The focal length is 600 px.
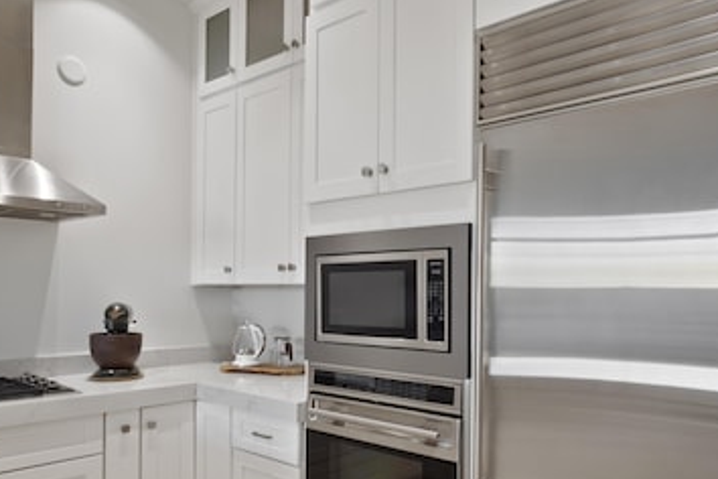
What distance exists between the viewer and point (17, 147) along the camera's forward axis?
8.51ft

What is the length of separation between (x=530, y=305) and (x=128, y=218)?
7.90ft

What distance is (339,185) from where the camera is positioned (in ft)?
7.04

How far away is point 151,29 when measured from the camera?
11.2ft

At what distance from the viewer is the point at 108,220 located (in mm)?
3184

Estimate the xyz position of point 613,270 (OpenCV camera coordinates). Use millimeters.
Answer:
(612, 77, 1395)

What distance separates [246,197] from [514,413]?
6.38 ft

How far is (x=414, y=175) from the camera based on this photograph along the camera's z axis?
6.20 feet

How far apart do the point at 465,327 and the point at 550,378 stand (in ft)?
0.98

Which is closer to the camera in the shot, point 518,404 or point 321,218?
point 518,404

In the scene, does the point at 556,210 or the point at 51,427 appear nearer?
the point at 556,210

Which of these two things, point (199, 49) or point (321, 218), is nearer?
point (321, 218)

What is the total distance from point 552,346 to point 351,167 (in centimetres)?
95

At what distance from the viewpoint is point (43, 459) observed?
7.36 feet

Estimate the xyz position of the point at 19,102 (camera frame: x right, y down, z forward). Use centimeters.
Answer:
(-140, -56, 262)

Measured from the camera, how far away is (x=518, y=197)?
161cm

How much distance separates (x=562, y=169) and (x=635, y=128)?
7.9 inches

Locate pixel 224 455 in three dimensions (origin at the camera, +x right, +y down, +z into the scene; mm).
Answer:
(-566, 921, 2502)

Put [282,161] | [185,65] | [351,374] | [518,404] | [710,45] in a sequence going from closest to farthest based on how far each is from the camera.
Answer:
[710,45] → [518,404] → [351,374] → [282,161] → [185,65]

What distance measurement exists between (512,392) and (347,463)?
732 mm

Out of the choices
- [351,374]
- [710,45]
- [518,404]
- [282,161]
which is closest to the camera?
[710,45]

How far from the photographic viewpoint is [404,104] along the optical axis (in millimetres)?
1945

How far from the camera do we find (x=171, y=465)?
8.48ft
